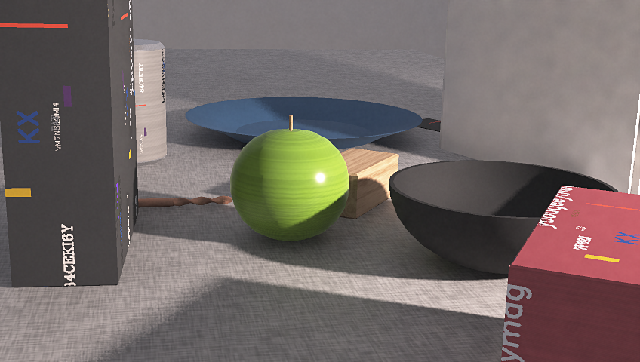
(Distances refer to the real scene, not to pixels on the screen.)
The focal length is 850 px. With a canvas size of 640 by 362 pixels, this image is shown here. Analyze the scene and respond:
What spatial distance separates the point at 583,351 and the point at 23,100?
0.316 metres

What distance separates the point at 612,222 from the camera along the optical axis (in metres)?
0.373

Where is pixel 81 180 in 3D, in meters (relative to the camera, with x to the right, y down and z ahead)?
(-0.134, 0.000, 0.476)

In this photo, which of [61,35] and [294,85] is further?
[294,85]

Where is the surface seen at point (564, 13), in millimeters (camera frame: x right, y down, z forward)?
(209, -143, 723)

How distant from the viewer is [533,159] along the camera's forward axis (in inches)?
30.42

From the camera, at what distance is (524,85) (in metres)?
0.773

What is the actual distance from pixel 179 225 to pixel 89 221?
12.9 cm

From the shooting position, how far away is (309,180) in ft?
1.781

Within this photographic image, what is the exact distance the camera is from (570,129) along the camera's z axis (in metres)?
0.732

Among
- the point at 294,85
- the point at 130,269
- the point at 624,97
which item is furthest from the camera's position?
the point at 294,85

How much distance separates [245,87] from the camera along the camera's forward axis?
1283 mm

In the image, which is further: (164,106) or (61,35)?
(164,106)

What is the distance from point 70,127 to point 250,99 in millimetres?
569

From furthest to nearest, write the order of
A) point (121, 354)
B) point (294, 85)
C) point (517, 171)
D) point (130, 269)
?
point (294, 85)
point (517, 171)
point (130, 269)
point (121, 354)

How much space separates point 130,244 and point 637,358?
0.354 metres

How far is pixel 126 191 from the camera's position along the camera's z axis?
1.789 feet

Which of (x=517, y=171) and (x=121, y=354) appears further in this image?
(x=517, y=171)

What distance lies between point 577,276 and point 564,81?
1.500ft

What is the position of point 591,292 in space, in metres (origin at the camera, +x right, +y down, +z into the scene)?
(0.098, 0.040, 0.306)

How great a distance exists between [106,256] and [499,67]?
45.0cm

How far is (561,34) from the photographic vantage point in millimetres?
729

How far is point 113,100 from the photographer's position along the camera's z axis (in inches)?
18.81
